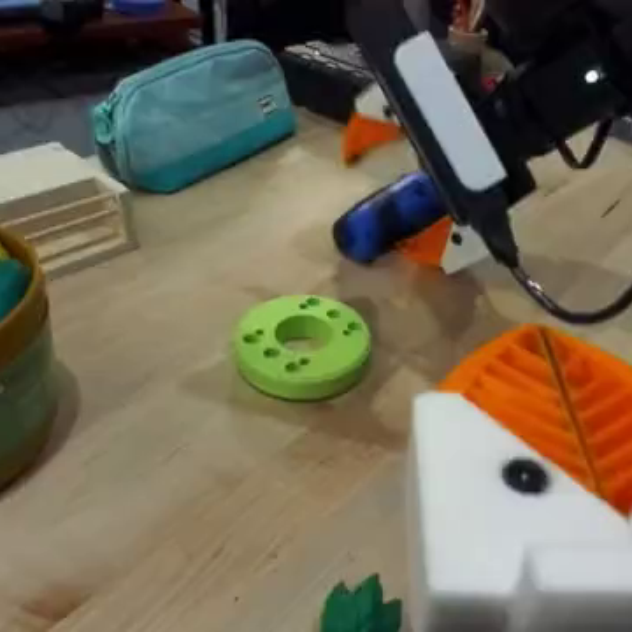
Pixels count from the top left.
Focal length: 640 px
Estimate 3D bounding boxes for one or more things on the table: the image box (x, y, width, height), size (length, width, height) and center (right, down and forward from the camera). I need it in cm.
1. green plastic ring: [233, 295, 139, 105]; [8.4, 8.1, 2.1]; [-0.9, 2.3, 41.9] cm

